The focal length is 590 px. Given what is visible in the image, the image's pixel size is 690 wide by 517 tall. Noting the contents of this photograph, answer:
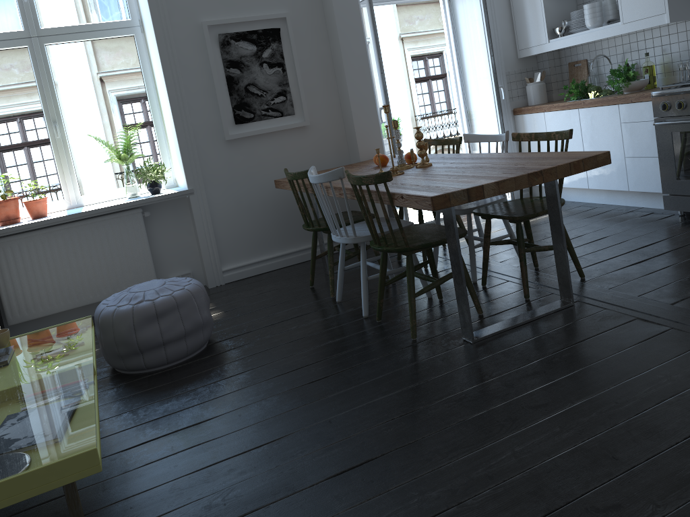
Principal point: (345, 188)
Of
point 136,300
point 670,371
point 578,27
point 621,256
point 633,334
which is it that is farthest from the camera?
point 578,27

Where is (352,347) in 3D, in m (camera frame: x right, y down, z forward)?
(0.04, 0.77, 2.88)

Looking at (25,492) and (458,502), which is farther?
(458,502)

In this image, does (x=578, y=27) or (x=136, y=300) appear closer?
(x=136, y=300)

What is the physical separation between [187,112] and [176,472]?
2.83 metres

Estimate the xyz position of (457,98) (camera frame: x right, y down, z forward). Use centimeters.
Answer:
(112, -89, 594)

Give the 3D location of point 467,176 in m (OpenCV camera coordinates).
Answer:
(0.60, -0.06, 2.89)

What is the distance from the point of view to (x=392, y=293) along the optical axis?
3.58 metres

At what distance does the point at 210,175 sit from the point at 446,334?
7.76 ft

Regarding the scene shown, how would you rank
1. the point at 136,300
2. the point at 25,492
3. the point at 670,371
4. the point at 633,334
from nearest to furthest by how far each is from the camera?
the point at 25,492 < the point at 670,371 < the point at 633,334 < the point at 136,300

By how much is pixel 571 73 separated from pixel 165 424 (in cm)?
463

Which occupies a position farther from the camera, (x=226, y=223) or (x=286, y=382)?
(x=226, y=223)

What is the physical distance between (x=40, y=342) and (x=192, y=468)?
25.1ft

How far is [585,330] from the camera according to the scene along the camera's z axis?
2596 mm

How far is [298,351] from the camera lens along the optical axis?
2.95 m

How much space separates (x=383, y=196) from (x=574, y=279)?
49.1 inches

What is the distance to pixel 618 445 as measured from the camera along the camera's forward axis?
5.83 feet

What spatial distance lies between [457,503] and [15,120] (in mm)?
4098

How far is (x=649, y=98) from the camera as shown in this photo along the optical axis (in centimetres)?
424

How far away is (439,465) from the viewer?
183 cm

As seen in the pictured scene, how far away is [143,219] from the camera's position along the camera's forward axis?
4.32m

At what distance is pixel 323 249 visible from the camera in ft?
13.9

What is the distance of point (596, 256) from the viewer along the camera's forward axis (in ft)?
11.8
